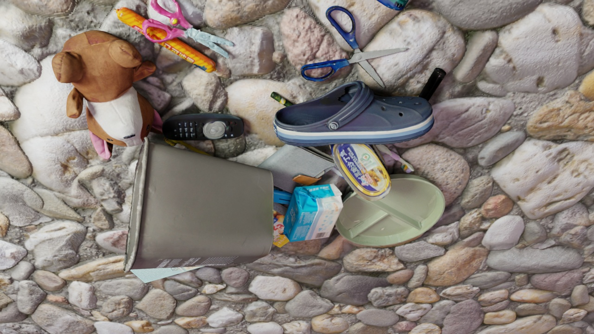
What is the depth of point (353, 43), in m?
0.65
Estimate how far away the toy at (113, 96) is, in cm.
64.2
